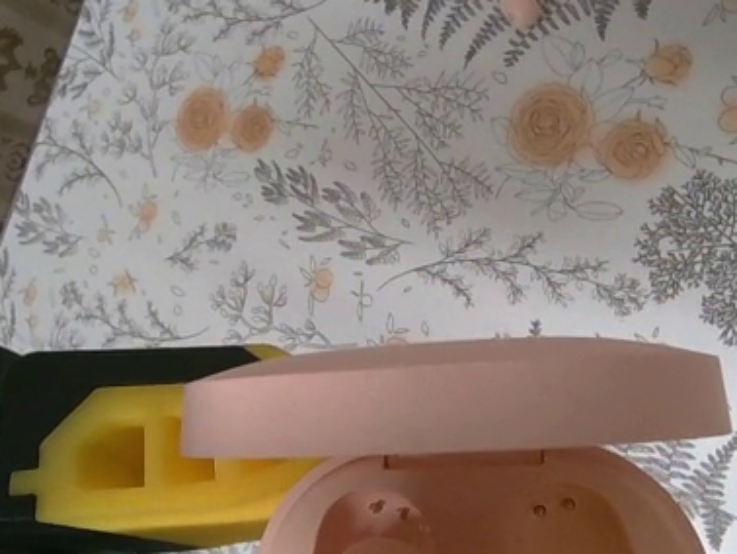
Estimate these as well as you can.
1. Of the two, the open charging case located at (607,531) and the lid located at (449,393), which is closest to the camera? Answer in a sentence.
Of the open charging case located at (607,531) and the lid located at (449,393), nearest the camera position is the lid.
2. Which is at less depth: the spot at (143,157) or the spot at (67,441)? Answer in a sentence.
Comparing how far the spot at (143,157) and the spot at (67,441) are from the camera, the nearer is the spot at (67,441).
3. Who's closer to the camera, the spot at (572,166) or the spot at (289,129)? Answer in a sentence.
Out of the spot at (572,166) and the spot at (289,129), closest to the camera is the spot at (572,166).
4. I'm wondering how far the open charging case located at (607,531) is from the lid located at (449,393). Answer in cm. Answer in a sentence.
In the real scene, the lid located at (449,393) and the open charging case located at (607,531) are separated by 4.5 centimetres, point to point.
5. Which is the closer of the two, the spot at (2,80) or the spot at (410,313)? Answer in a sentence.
Comparing the spot at (2,80) with the spot at (410,313), the nearer to the camera is the spot at (410,313).
